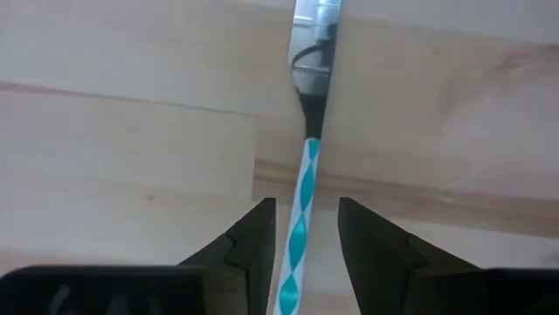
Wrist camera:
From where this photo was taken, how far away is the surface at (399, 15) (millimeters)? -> 110 mm
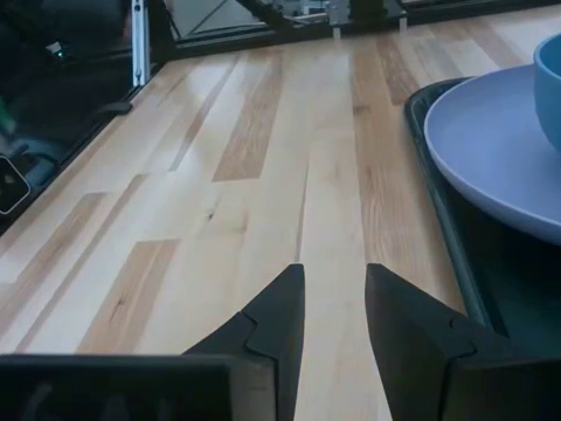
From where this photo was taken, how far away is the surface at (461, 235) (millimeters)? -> 236 mm
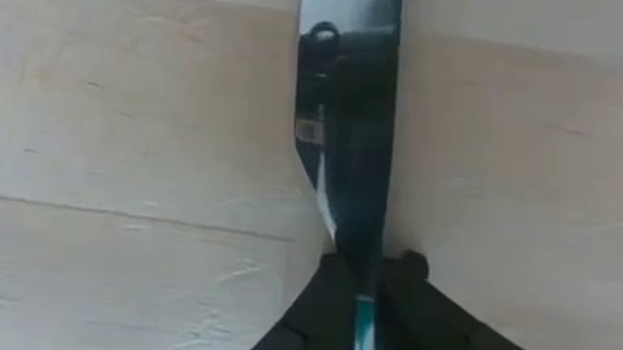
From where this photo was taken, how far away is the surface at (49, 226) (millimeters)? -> 97 mm
